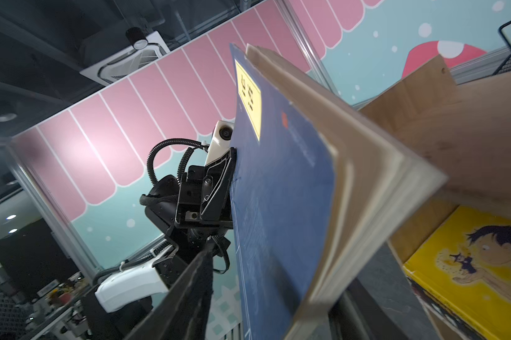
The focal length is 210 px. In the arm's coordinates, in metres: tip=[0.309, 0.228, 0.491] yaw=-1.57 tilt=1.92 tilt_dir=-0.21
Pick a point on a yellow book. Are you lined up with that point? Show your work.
Yellow book: pixel (491, 267)
Going straight down, the gripper lands: below the picture
Gap right in the picture ≈ 0.175 m
Gap up in the picture ≈ 0.129 m
Picture right, in the arm's axes = (cos(yaw), sin(yaw)) = (cos(-1.57), sin(-1.57)) = (0.001, -1.000)
Picture up, in the arm's axes = (-sin(yaw), cos(yaw)) = (1.000, 0.001)
Move = gap right · picture right + gap up · picture up = 0.175 · (0.001, -1.000) + 0.129 · (1.000, 0.001) = (0.129, -0.175) m
New position = tip + move = (0.309, 0.228) + (0.129, -0.175) = (0.438, 0.053) m
Distance to move = √(0.129² + (-0.175)²) = 0.217 m
Lined up (within 0.02 m)? 0.217 ≥ 0.02, so no
